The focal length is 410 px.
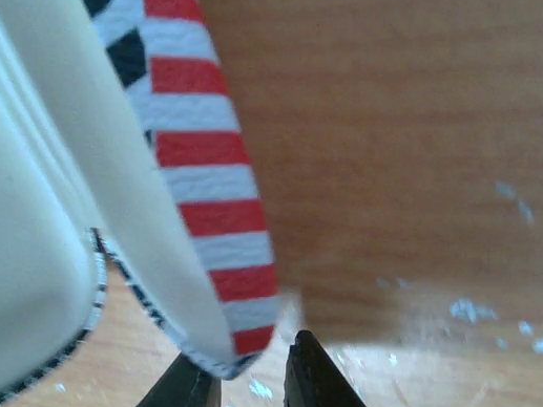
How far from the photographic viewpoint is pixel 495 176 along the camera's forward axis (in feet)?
0.266

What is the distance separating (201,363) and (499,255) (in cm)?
6.3

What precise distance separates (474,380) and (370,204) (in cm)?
4.9

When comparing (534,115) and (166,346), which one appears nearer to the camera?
(534,115)

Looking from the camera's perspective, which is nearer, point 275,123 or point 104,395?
point 275,123

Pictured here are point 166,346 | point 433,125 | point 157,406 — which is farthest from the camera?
point 166,346

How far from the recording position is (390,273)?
0.091m

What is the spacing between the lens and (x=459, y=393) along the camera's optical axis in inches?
3.83

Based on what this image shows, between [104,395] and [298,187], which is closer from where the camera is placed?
[298,187]

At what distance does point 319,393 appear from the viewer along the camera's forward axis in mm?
63

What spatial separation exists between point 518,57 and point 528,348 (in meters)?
0.061

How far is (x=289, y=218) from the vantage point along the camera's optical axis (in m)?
0.092

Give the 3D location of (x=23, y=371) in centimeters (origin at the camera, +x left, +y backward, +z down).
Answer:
(5.6, -8.9, 3.8)

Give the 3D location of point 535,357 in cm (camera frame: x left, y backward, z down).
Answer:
(-5.7, -9.1, 3.3)

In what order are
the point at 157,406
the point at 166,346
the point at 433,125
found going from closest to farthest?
the point at 157,406, the point at 433,125, the point at 166,346

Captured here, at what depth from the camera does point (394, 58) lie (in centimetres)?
7.8

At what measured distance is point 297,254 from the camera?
0.310 feet

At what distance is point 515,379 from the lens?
93 mm

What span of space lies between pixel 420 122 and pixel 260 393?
0.260 feet

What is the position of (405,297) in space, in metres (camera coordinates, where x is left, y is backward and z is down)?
(-0.030, -0.093, 0.021)

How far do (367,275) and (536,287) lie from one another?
3.4 cm

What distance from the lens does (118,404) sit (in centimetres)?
12.2
